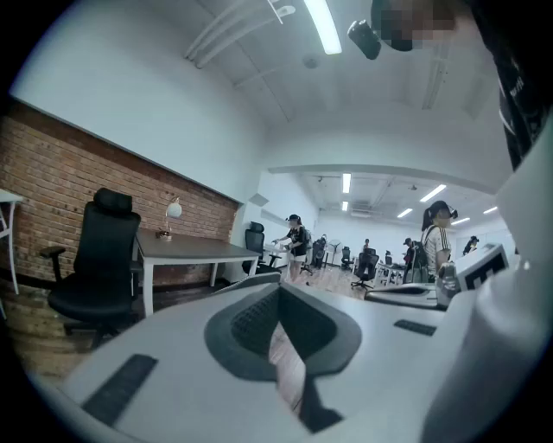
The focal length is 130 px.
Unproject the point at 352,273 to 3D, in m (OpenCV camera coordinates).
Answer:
(3.005, 2.078, 4.411)

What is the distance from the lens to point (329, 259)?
5412mm

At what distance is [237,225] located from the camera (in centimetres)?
203.0

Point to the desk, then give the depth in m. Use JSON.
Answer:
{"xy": [194, 251], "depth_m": 0.889}

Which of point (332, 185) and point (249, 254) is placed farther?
point (332, 185)

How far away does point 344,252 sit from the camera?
5.12 metres

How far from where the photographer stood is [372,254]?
2.64 metres

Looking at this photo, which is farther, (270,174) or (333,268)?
(333,268)

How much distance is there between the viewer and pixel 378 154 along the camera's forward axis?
1265mm

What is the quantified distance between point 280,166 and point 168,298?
7.712 feet

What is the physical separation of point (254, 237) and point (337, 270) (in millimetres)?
4203

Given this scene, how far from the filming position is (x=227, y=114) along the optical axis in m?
1.45

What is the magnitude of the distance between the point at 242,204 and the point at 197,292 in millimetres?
1460

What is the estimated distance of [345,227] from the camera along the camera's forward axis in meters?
5.35

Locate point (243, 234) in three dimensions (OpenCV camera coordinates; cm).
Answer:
(-51.8, 23.3, 204.5)

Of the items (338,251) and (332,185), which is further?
(338,251)

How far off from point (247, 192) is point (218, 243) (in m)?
0.94

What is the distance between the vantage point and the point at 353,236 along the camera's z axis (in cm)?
511.2
